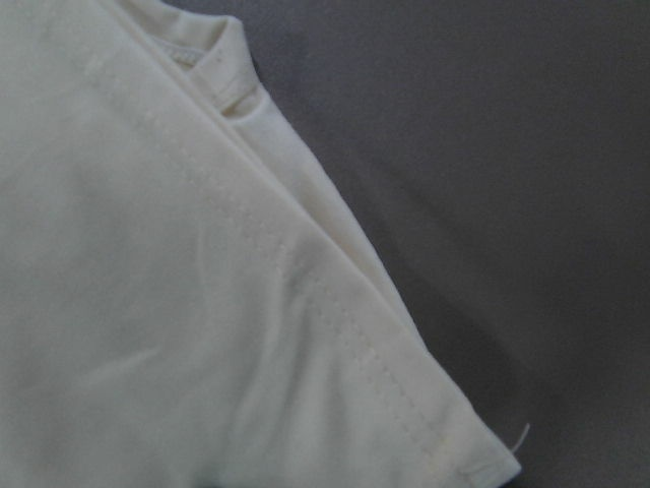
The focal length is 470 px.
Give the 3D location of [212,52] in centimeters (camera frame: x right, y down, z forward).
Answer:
(-3.4, -5.7, 14.0)

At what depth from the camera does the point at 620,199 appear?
5.70 inches

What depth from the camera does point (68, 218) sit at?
0.137m

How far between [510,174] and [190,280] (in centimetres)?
10.2

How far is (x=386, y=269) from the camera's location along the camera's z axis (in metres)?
0.142

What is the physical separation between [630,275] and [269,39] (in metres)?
0.133

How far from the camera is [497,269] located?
143 millimetres

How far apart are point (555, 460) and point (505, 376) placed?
0.028 m

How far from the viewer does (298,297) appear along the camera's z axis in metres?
0.136

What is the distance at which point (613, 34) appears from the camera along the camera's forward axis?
0.149 metres

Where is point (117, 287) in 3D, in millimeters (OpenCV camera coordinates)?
(-61, 13, 136)

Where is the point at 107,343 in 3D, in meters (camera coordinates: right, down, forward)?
(-0.063, 0.029, 0.135)

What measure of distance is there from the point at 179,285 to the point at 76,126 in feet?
0.187

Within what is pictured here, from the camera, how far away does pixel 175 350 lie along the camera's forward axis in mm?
135

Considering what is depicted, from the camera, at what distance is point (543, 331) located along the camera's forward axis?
142 millimetres

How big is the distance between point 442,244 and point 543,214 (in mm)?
33

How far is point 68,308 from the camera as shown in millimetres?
135

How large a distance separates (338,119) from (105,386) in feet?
0.343
